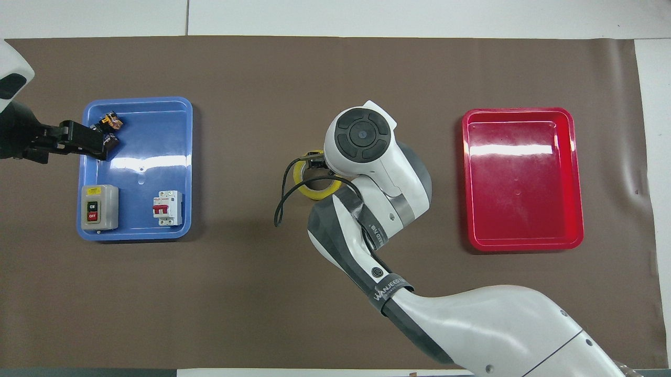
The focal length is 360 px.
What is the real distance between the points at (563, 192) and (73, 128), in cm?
95.7
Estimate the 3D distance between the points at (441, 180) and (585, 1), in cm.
59.9
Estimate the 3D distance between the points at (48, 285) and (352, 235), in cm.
80.1
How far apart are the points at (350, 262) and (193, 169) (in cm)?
54.0
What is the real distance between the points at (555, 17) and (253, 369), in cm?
113.1
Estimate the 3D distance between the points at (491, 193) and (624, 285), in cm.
37.3
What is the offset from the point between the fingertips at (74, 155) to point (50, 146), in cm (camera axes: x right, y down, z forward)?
2.7, -0.5, -8.1
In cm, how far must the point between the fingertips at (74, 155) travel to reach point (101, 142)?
8.8
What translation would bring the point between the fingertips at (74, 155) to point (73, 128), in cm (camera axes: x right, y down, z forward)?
6.6, -2.6, -9.3
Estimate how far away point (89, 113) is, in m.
0.854
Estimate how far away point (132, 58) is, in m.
0.890
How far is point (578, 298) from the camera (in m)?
0.830
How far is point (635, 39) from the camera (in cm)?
89.9
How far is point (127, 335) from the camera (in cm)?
81.4
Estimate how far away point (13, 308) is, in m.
0.817
